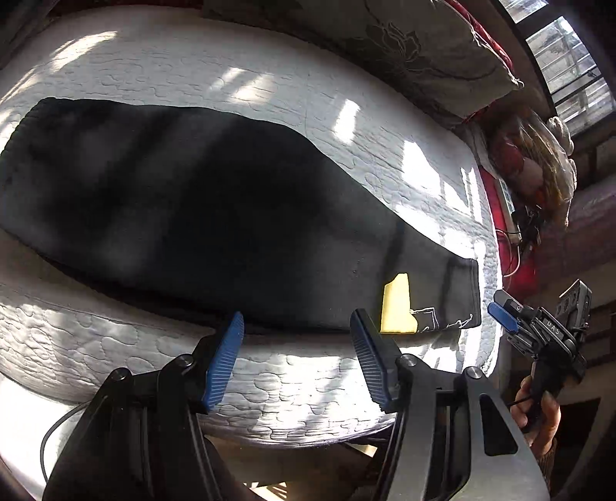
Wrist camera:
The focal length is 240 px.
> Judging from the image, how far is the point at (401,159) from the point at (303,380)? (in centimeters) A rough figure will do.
29 centimeters
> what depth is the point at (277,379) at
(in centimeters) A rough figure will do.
16 centimeters
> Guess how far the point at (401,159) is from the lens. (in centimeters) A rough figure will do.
28 centimeters
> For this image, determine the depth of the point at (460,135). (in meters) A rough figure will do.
0.52 meters
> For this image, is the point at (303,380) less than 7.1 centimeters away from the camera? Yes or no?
No
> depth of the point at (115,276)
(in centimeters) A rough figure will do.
11 centimeters
